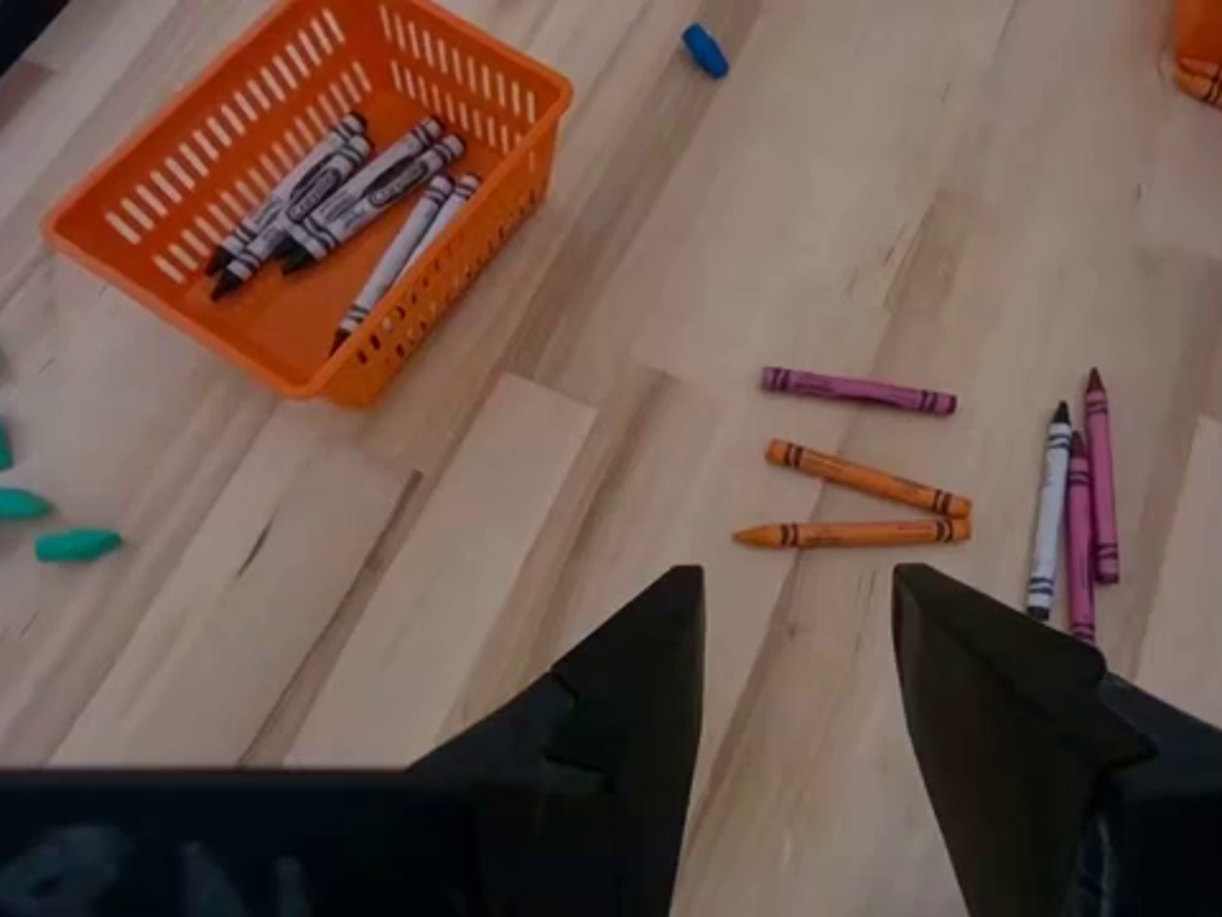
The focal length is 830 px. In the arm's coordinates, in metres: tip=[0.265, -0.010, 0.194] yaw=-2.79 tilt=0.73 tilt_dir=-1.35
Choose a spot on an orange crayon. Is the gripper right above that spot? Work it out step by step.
Orange crayon: pixel (836, 469)
Spot straight below the gripper: (702, 722)
Offset right in the image ≈ 0.051 m
Offset up in the image ≈ 0.094 m
Image right, in the arm's axes = (cos(yaw), sin(yaw)) = (cos(-2.79), sin(-2.79)) = (-0.939, -0.344)
Image up, in the arm's axes = (-sin(yaw), cos(yaw)) = (0.344, -0.939)
Move = offset right × image right + offset up × image up = 0.051 × (-0.939, -0.344) + 0.094 × (0.344, -0.939) = (-0.016, -0.106) m
Goal = tip + move = (0.265, -0.010) + (-0.016, -0.106) = (0.249, -0.116) m
Length of the move = √((-0.016)² + (-0.106)²) = 0.107 m
Lined up (within 0.02 m)? 0.107 ≥ 0.02, so no
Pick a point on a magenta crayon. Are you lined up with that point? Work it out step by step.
Magenta crayon: pixel (785, 380)
Spot straight below the gripper: (702, 722)
Offset right in the image ≈ 0.031 m
Offset up in the image ≈ 0.131 m
Image right, in the arm's axes = (cos(yaw), sin(yaw)) = (cos(-2.79), sin(-2.79)) = (-0.939, -0.344)
Image up, in the arm's axes = (-sin(yaw), cos(yaw)) = (0.344, -0.939)
Move = offset right × image right + offset up × image up = 0.031 × (-0.939, -0.344) + 0.131 × (0.344, -0.939) = (0.016, -0.134) m
Goal = tip + move = (0.265, -0.010) + (0.016, -0.134) = (0.281, -0.144) m
Length of the move = √(0.016² + (-0.134)²) = 0.135 m
Lined up (within 0.02 m)? 0.135 ≥ 0.02, so no
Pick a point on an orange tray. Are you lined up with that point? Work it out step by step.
Orange tray: pixel (378, 59)
Spot straight below the gripper: (702, 722)
Offset right in the image ≈ -0.141 m
Offset up in the image ≈ 0.260 m
Image right, in the arm's axes = (cos(yaw), sin(yaw)) = (cos(-2.79), sin(-2.79)) = (-0.939, -0.344)
Image up, in the arm's axes = (-sin(yaw), cos(yaw)) = (0.344, -0.939)
Move = offset right × image right + offset up × image up = -0.141 × (-0.939, -0.344) + 0.260 × (0.344, -0.939) = (0.222, -0.196) m
Goal = tip + move = (0.265, -0.010) + (0.222, -0.196) = (0.487, -0.206) m
Length of the move = √(0.222² + (-0.196)²) = 0.296 m
Lined up (within 0.02 m)? 0.296 ≥ 0.02, so no
